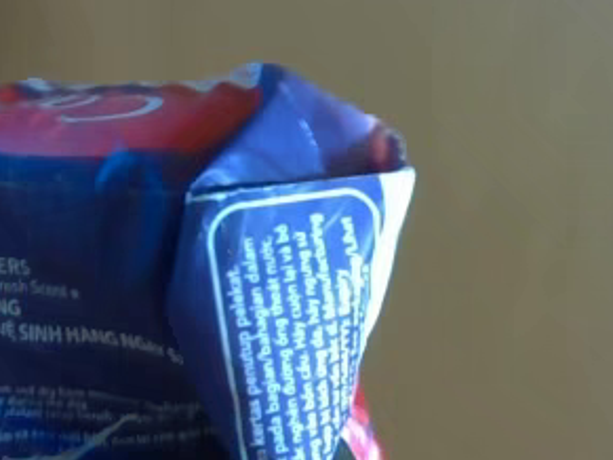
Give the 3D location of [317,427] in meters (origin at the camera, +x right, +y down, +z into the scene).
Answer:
(0.001, 0.020, 0.071)

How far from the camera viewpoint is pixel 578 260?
0.317 m

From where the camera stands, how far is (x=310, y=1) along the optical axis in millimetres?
253

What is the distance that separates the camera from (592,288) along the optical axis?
328 millimetres

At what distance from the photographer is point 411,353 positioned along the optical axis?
15.64 inches

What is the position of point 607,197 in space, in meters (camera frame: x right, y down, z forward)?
(0.126, -0.014, 0.288)

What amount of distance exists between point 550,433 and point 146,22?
33.5 centimetres

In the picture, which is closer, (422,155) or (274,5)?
(274,5)

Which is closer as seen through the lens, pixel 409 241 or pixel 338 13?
pixel 338 13

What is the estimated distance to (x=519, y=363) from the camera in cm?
38.0

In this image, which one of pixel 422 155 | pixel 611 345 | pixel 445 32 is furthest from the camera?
pixel 611 345

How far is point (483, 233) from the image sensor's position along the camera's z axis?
12.52 inches

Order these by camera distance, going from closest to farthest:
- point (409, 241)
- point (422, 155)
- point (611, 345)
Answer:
point (422, 155)
point (409, 241)
point (611, 345)

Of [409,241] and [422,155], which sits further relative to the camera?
[409,241]

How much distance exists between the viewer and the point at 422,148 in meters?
0.292

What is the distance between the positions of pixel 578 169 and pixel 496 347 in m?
0.128

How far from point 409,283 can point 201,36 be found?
16.4 cm

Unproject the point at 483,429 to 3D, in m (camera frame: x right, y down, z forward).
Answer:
(0.111, 0.125, 0.434)

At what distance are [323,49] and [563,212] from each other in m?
0.126

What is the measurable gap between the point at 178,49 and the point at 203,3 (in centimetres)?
2.6

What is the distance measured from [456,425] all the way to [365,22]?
281mm

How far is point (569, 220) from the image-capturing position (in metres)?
0.301

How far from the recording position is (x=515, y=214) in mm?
305
